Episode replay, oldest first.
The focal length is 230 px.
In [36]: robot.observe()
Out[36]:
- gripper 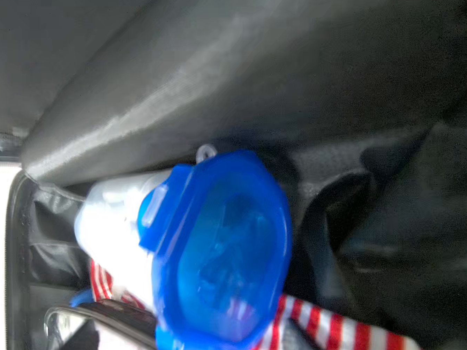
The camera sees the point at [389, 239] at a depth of 0.10 meters.
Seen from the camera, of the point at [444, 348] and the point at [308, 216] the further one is the point at [308, 216].
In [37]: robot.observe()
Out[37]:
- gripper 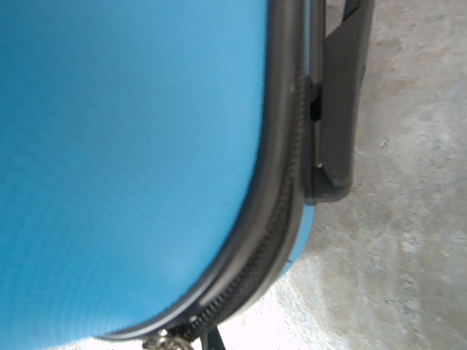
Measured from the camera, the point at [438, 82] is 0.15 meters away.
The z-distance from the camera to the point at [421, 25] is 0.16 meters.
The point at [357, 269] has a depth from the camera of 0.14 meters.
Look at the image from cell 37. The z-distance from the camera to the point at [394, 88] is 0.16 meters.
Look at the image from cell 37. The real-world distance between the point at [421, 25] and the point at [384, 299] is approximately 0.14 meters.
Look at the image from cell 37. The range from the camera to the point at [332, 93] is 0.09 meters.
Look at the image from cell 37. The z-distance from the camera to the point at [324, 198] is 0.09 meters.
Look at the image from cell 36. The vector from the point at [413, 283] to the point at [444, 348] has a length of 0.02 meters.
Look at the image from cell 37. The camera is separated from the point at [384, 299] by 0.13 meters.
